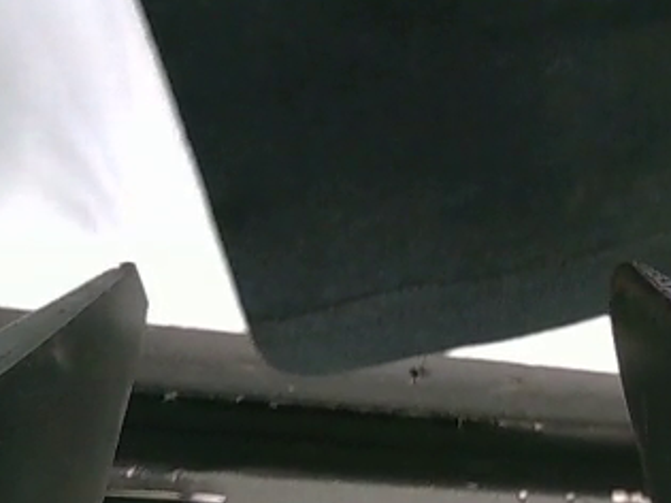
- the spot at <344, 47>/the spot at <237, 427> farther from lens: the spot at <237, 427>
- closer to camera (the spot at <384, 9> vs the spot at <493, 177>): the spot at <384, 9>
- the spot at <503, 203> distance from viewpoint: 160 mm
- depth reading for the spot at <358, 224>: 159 mm
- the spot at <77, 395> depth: 121 mm
